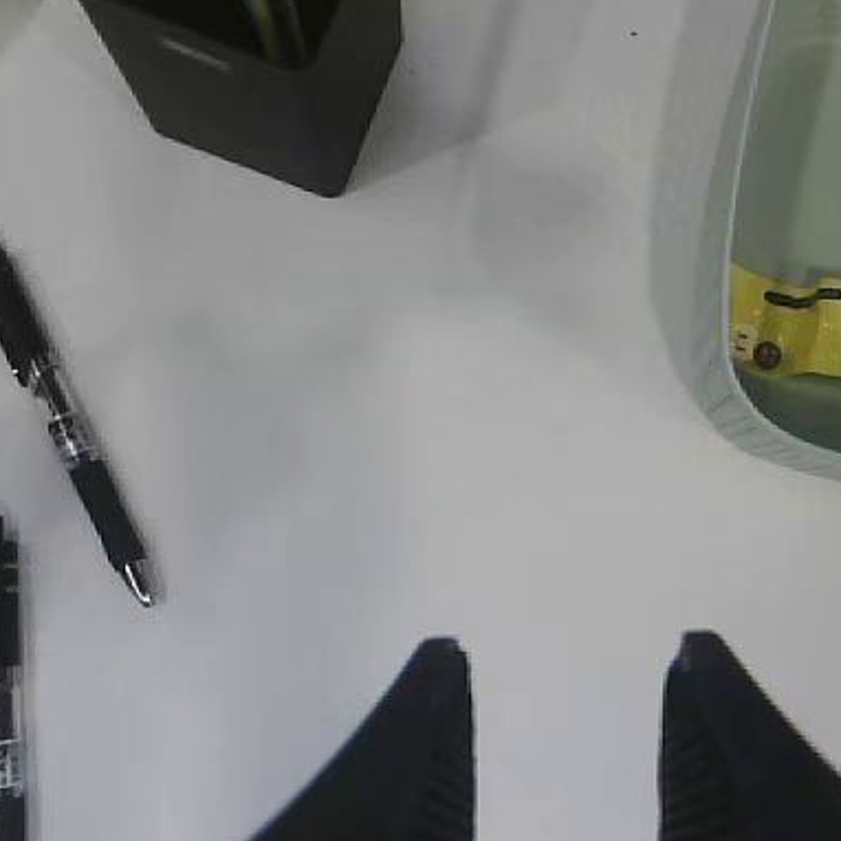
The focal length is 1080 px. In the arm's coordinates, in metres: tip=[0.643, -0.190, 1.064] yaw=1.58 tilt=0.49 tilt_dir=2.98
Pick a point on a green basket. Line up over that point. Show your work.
Green basket: pixel (712, 285)
Going straight down, the gripper lands at: (482, 552)
Gap right in the image ≈ 0.073 m
Gap up in the image ≈ 0.087 m
Image right, in the arm's axes = (cos(yaw), sin(yaw)) = (cos(1.58), sin(1.58)) = (-0.009, 1.000)
Image up, in the arm's axes = (-sin(yaw), cos(yaw)) = (-1.000, -0.009)
Move = gap right × image right + gap up × image up = 0.073 × (-0.009, 1.000) + 0.087 × (-1.000, -0.009) = (-0.088, 0.072) m
Goal = tip + move = (0.643, -0.190) + (-0.088, 0.072) = (0.555, -0.118) m
Length of the move = √((-0.088)² + 0.072²) = 0.114 m
Lined up already (within 0.02 m)? 0.114 ≥ 0.02, so no
